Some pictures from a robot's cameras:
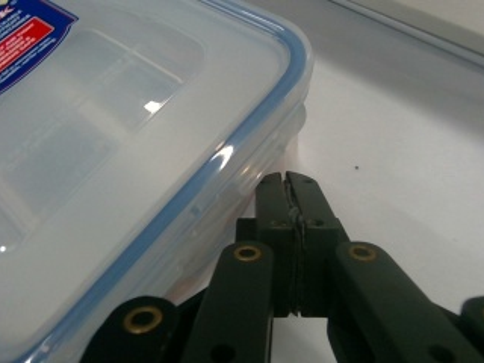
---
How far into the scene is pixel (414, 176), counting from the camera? 14.1 centimetres
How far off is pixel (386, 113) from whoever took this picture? 15.7 centimetres
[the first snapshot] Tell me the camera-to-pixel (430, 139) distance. 14.7 centimetres
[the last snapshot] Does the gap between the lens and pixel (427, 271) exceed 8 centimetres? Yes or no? Yes
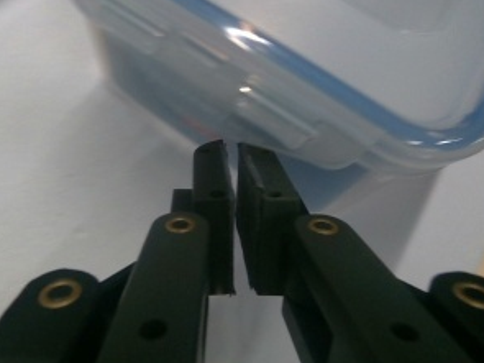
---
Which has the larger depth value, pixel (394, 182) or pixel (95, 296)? Pixel (394, 182)
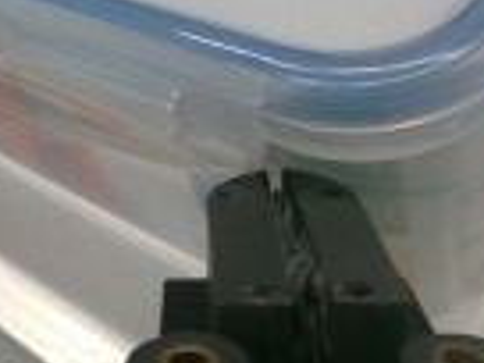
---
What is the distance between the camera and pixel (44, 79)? 13.1 centimetres
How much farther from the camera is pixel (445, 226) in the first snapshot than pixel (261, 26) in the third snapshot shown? 2.9 centimetres
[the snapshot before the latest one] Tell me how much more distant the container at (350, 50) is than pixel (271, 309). 5.4 centimetres
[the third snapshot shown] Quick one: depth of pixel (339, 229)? 8.8 centimetres
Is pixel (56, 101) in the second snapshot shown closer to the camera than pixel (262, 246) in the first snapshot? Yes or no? No
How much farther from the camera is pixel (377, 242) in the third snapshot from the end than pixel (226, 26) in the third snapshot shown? 2.9 centimetres
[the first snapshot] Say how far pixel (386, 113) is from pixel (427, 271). 7.5 centimetres
